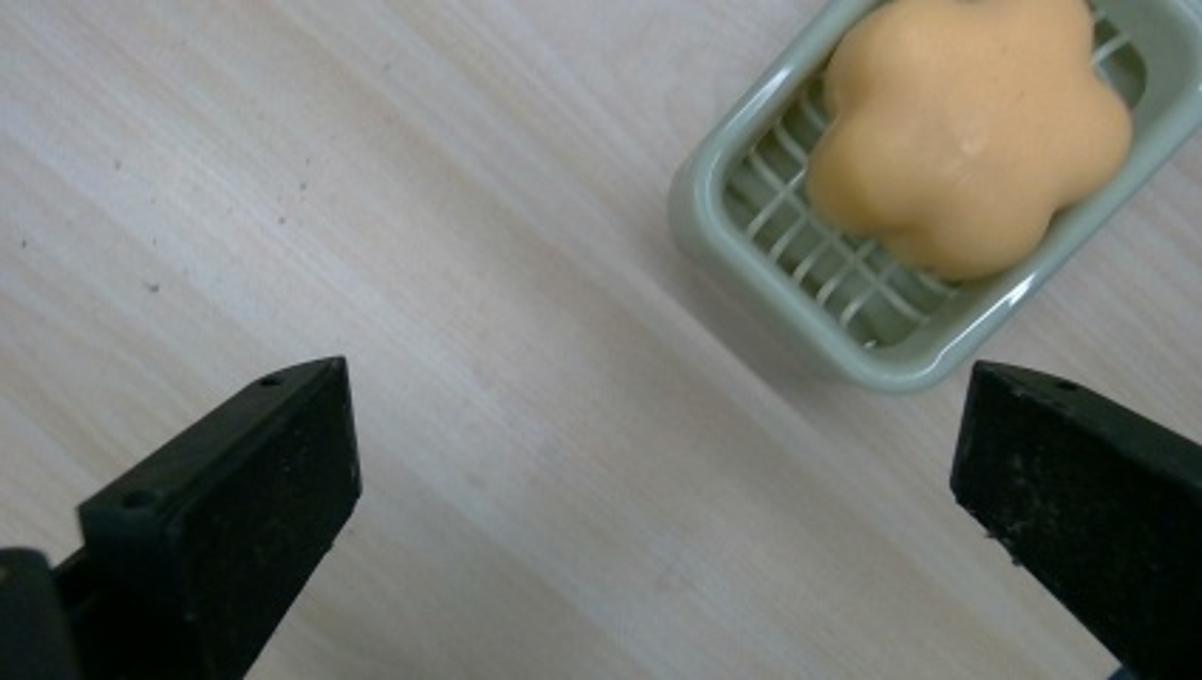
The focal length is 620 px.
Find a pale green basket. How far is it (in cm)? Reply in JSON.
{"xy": [885, 327], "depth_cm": 17.7}
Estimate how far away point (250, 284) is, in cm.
18.8
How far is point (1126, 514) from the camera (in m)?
0.065
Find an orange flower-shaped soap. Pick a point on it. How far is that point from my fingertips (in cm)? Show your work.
Where the fingertips would meet: pixel (648, 386), depth ~ 11.2 cm
Orange flower-shaped soap: pixel (979, 134), depth ~ 12.6 cm
Forward = object depth - fingertip depth = 12.6 - 11.2 = 1.4 cm
Right of the fingertips ~ 7.0 cm
Down from the fingertips ~ -5.1 cm
Total distance = sqrt(forward**2 + right**2 + down**2) = sqrt(1.4**2 + 7.0**2 + (-5.1)**2) = 8.8 cm
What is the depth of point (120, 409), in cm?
19.2
